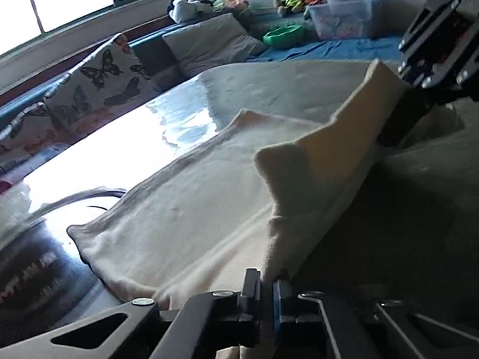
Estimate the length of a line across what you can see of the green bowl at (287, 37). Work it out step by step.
Actual size ≈ 26.7 cm
Edges: (264, 43), (304, 32)
Size in pixels = √((304 - 264)² + (43 - 32)²) = 41 px
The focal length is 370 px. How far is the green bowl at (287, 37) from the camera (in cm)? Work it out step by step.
Depth = focal length · actual size / size in pixels = 370 · 26.7 / 41 = 241.0 cm
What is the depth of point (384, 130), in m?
0.216
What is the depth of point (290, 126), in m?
0.435
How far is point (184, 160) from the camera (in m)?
0.426
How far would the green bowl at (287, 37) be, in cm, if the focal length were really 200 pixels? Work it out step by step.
Depth = focal length · actual size / size in pixels = 200 · 26.7 / 41 = 130.2 cm
